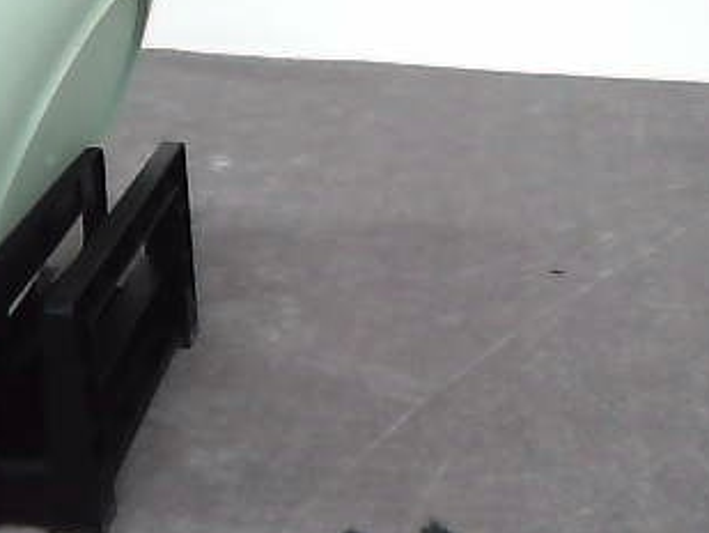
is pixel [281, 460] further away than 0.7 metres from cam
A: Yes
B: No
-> B
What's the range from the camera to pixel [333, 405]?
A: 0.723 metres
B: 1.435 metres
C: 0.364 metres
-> C
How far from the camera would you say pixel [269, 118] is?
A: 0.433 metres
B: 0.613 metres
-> B
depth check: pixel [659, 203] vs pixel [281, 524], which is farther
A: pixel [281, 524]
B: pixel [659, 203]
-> B
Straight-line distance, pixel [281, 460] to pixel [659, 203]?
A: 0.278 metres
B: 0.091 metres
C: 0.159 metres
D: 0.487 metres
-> A
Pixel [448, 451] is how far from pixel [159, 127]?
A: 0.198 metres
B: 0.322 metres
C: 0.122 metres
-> B
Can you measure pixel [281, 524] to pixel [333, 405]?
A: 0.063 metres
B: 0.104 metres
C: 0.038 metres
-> A
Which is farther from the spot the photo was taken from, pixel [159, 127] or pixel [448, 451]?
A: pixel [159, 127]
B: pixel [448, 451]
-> A
